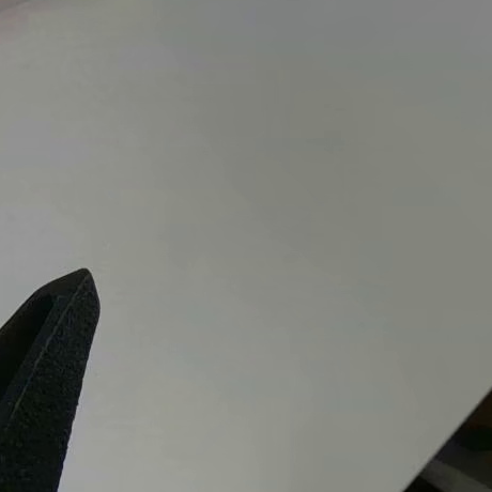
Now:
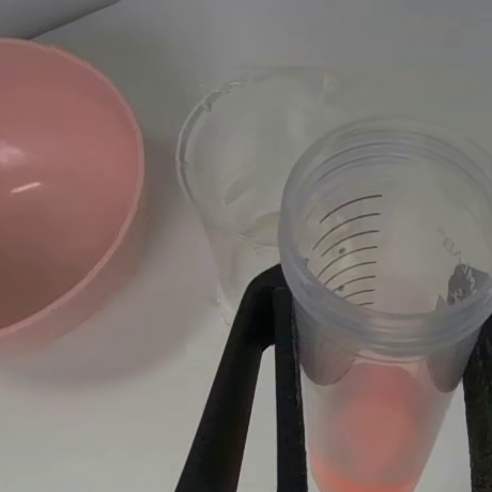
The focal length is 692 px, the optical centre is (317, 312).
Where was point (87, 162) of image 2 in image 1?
out of view
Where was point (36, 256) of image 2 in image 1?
out of view
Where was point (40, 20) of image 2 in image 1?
out of view
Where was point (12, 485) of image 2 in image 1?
out of view
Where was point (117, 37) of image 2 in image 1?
out of view
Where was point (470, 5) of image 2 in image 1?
out of view
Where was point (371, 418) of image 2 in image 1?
out of view
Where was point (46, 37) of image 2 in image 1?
out of view
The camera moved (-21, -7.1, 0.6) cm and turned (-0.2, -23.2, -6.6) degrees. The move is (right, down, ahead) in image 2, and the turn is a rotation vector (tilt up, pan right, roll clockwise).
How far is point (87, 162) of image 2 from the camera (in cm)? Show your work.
Match in image 1: out of view, so can't triangulate
Depth ≈ 34.9 cm
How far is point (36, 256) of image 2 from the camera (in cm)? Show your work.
Match in image 1: out of view, so can't triangulate
Depth ≈ 34.9 cm
